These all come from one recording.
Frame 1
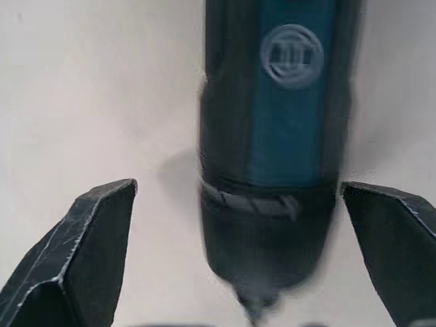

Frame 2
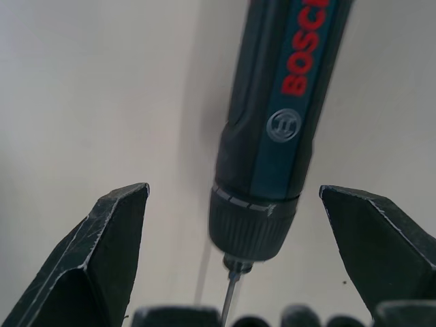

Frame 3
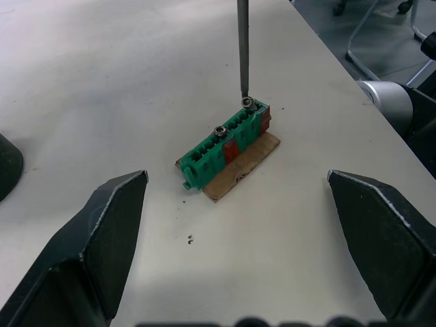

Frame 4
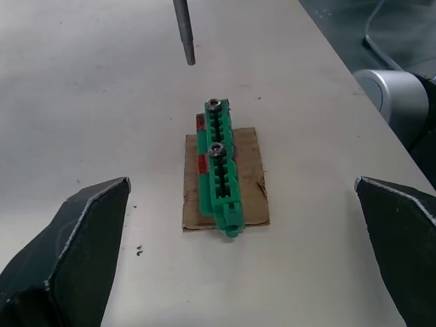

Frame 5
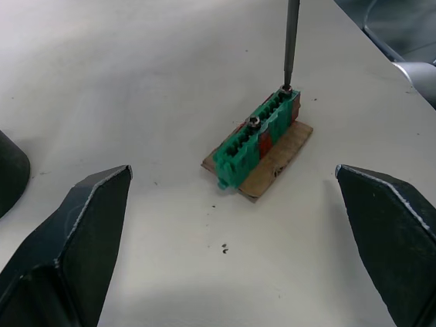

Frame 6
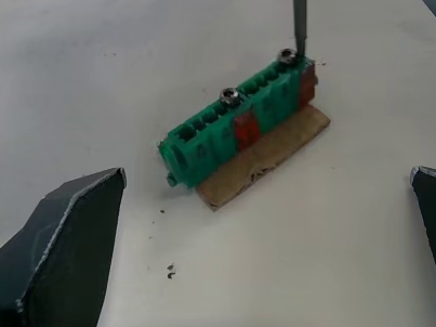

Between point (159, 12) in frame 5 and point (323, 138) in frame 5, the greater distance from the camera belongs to point (159, 12) in frame 5.
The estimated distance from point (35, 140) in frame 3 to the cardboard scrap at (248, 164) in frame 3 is 0.120 meters.
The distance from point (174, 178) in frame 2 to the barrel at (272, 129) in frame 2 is 0.066 meters.
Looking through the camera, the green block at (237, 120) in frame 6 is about 0.109 meters away.
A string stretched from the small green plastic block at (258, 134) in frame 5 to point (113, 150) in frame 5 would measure 0.070 meters.
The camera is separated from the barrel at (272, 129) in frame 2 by 0.088 meters.
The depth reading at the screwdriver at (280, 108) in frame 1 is 0.074 meters.
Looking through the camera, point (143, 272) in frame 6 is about 0.104 meters away.
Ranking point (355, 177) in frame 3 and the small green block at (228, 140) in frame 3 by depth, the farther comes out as the small green block at (228, 140) in frame 3.
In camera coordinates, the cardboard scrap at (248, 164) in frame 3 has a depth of 0.117 meters.
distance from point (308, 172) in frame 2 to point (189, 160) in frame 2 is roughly 0.059 meters
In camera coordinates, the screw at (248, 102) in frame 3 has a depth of 0.114 meters.
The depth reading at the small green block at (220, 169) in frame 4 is 0.109 meters.
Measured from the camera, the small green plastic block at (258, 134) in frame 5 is 0.111 meters away.
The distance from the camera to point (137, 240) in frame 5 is 0.112 meters.
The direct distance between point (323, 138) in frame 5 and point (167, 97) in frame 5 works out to 0.079 meters.
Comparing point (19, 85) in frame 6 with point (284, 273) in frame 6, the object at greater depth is point (19, 85) in frame 6.
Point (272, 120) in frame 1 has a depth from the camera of 0.075 meters.
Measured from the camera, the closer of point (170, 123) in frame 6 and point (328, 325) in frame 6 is point (328, 325) in frame 6.
